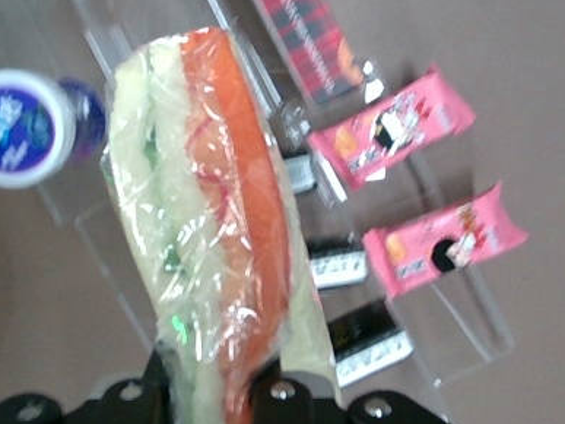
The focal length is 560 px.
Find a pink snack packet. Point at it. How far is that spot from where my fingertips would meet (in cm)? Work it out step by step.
Where the fingertips would meet: pixel (225, 343), depth ≈ 15.5 cm
Pink snack packet: pixel (453, 237), depth ≈ 44.9 cm
Forward = object depth - fingertip depth = 44.9 - 15.5 = 29.4 cm
Right of the fingertips ≈ 16.4 cm
Down from the fingertips ≈ 1.7 cm
Distance = sqrt(forward^2 + right^2 + down^2) = sqrt(29.4^2 + 16.4^2 + 1.7^2) = 33.7 cm
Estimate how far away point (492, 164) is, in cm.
51.2
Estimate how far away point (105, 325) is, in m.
0.523
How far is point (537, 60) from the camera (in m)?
0.503
